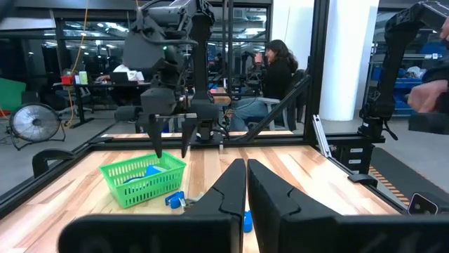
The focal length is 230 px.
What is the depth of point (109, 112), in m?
5.061
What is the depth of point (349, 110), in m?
4.273
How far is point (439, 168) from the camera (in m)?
2.524
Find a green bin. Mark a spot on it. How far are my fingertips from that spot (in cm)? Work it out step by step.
Where the fingertips would meet: pixel (246, 168), depth ≈ 11.0 cm
Green bin: pixel (137, 190), depth ≈ 43.6 cm
Forward = object depth − fingertip depth = 43.6 − 11.0 = 32.6 cm
Right of the fingertips ≈ -18.0 cm
Down from the fingertips ≈ 10.0 cm
Distance = √(forward² + right² + down²) = √(32.6² + (-18.0)² + 10.0²) = 38.6 cm
